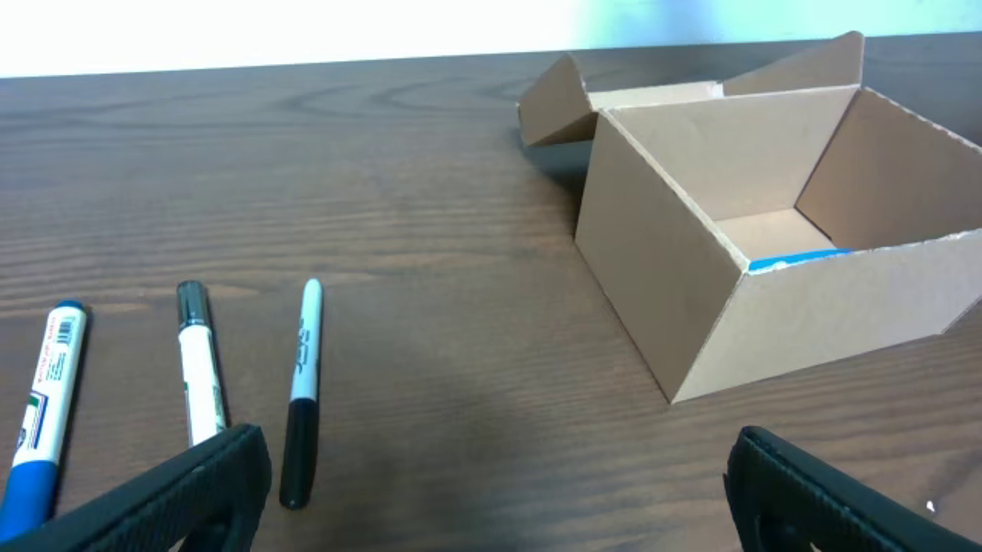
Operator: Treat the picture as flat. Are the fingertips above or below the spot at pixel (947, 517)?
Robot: In the picture, the fingertips are above the spot at pixel (947, 517).
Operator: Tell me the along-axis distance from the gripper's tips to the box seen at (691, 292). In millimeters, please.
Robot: 133 mm more.
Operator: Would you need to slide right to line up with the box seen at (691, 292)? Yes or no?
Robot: yes
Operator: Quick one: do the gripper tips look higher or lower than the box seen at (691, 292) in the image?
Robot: In the image, the gripper tips appear lower than the box seen at (691, 292).
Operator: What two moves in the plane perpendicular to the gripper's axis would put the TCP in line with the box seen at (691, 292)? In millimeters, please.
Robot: You'd move 92 mm right and 35 mm down.
